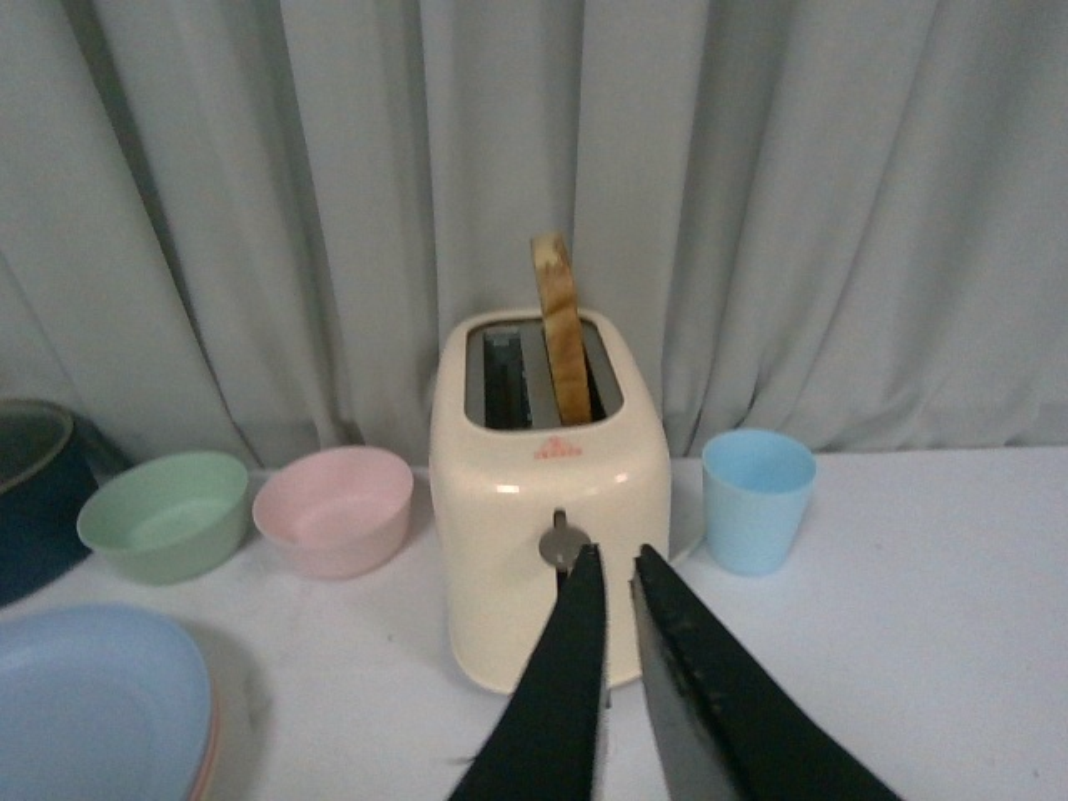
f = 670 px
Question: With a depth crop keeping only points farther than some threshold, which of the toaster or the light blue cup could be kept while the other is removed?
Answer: the light blue cup

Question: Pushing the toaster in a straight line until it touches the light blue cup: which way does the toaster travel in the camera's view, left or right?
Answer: right

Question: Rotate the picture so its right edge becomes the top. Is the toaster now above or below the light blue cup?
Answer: below

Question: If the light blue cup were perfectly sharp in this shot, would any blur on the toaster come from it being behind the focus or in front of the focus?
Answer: in front of the focus

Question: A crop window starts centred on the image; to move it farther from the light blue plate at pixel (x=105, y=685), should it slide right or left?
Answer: right

